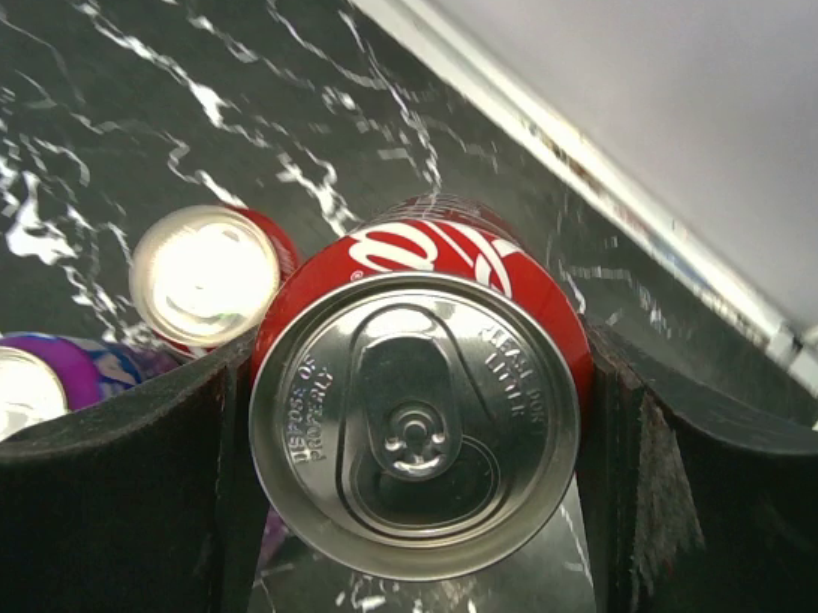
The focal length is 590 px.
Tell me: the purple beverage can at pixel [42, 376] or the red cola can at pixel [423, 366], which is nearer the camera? That would be the red cola can.
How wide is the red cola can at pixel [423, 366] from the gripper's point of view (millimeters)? The red cola can at pixel [423, 366]: about 64 millimeters.
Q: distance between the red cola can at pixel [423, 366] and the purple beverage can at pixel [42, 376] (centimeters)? approx 18.9 centimeters
